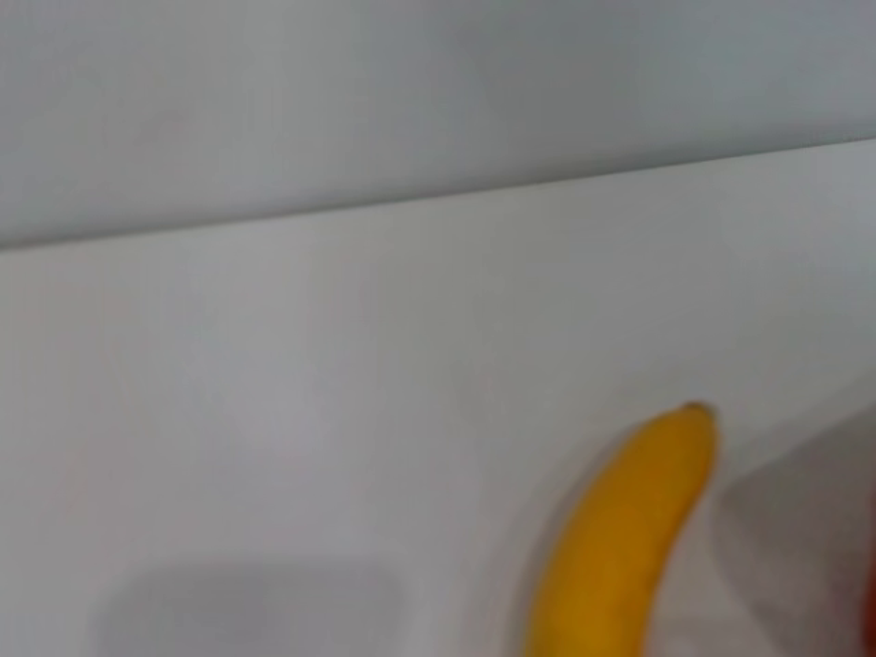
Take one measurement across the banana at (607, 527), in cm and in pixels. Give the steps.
True size ≈ 3.9 cm
Opposite edges: (572, 514), (670, 551)
Apparent size = √((670 - 572)² + (551 - 514)²) = 105 px
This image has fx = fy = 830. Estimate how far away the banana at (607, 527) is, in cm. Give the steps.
Depth = focal length · true size / apparent size = 830 · 3.9 / 105 = 30.8 cm
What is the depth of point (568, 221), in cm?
47.2
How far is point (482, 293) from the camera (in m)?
0.434
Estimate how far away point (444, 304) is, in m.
0.428
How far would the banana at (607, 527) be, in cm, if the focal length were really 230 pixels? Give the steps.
Depth = focal length · true size / apparent size = 230 · 3.9 / 105 = 8.5 cm
